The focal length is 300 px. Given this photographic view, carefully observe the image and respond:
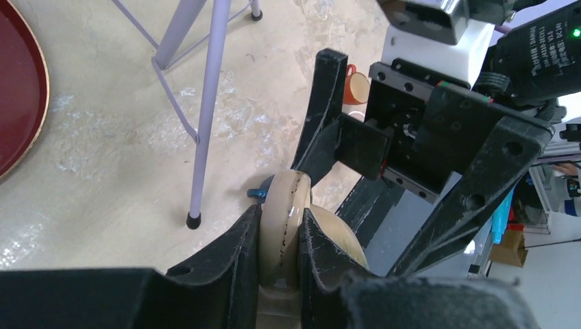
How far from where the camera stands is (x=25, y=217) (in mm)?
325

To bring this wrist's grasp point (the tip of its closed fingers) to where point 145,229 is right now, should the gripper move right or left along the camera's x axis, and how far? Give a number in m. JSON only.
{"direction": "left", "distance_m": 0.194}

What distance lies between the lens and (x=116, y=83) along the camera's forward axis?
38.9cm

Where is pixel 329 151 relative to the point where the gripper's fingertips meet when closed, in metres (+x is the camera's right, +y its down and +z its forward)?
(0.035, -0.037, 0.086)

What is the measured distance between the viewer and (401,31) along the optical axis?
0.584 ft

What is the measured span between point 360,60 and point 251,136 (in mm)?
355

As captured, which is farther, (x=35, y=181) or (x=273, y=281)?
(x=35, y=181)

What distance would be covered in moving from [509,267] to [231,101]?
83.95 inches

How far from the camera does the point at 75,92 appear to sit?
362mm

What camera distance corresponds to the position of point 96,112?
37.3 cm

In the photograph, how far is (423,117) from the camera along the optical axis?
18.3 centimetres

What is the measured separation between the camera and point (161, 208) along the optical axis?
40.8 centimetres

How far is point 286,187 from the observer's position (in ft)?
0.415

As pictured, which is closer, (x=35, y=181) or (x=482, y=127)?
(x=482, y=127)

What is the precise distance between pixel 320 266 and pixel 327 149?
0.159m

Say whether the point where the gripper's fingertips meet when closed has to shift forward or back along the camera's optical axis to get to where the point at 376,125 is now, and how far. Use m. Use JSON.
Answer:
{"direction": "forward", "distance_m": 0.072}

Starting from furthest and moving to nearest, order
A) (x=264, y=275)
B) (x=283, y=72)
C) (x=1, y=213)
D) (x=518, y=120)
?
(x=283, y=72)
(x=1, y=213)
(x=518, y=120)
(x=264, y=275)

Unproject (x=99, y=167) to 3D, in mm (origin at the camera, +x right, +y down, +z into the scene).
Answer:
(-248, 1, 370)

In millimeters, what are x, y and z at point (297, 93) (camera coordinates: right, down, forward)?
(5, -142, 570)

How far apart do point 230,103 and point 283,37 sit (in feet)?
0.602

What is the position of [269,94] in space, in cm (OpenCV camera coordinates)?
(-4.6, -13.0, 53.0)

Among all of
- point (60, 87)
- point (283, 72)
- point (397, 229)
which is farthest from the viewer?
point (397, 229)

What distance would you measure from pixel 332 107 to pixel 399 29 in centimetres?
6.3

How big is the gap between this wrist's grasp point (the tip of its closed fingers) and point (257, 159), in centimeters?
36.4

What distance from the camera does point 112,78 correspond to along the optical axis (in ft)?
1.269

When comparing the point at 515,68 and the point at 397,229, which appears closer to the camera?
the point at 515,68

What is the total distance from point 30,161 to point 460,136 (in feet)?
1.412
